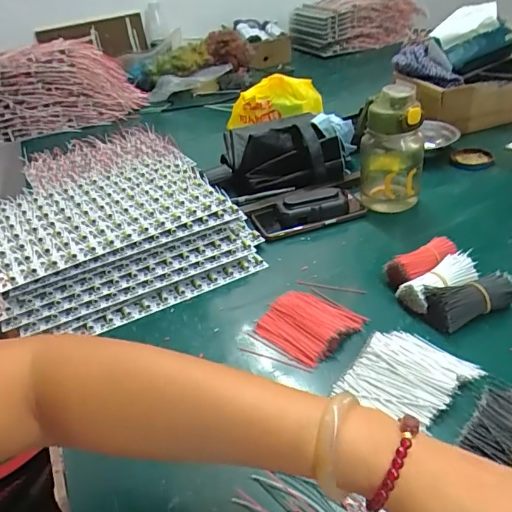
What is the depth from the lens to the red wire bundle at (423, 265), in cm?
54.6
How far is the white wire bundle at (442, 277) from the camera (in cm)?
51.2
